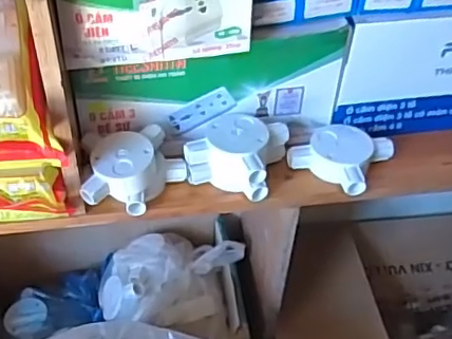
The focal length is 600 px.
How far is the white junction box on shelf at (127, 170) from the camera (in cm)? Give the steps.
Endpoints: (86, 180), (186, 180)
Actual size: about 10.4 cm
Size in pixels = 186 - 86 = 100 px
Depth = focal length * actual size / size in pixels = 600 * 10.4 / 100 = 62.4 cm
